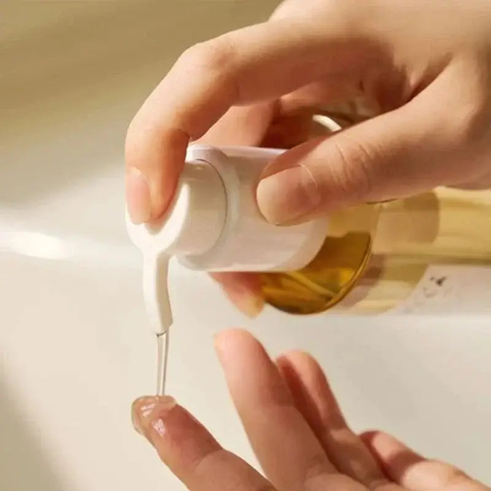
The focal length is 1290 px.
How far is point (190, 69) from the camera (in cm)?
37.2
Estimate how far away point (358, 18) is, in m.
0.39
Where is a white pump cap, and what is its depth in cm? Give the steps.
Location: (218, 225)
Edges: (145, 260), (325, 218)
Size in pixels = √((325 - 145)² + (260 - 218)²) = 185 px
True size ≈ 5.3 cm
Depth = focal length × true size / size in pixels = 1290 × 5.3 / 185 = 37.0 cm
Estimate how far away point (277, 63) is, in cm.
37.9
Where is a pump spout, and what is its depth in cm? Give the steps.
Location: (157, 292)
Edges: (154, 255), (161, 335)
Size in pixels = √((161 - 154)² + (335 - 255)²) = 80 px
True size ≈ 2.3 cm
Depth = focal length × true size / size in pixels = 1290 × 2.3 / 80 = 37.1 cm
